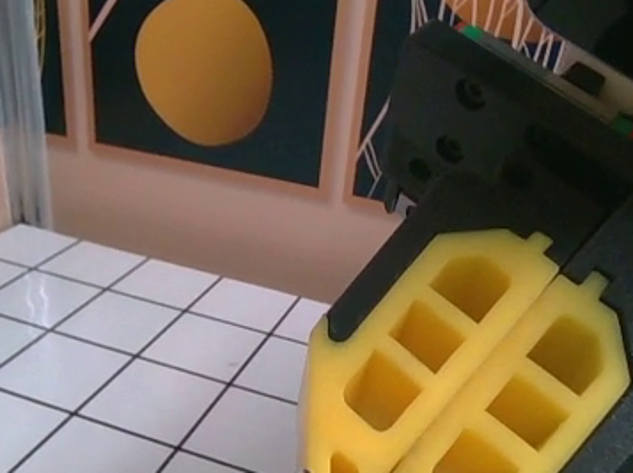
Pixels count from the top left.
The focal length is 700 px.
**Judging by depth only, is the point at (x=614, y=130) nearer to the viewer than the point at (x=158, y=279)? True or false?**
true

**Between the point at (x=596, y=80) and the point at (x=188, y=284), how far is it?**
71.3 centimetres

**Camera distance of the point at (x=596, y=80)?**
14.0 centimetres

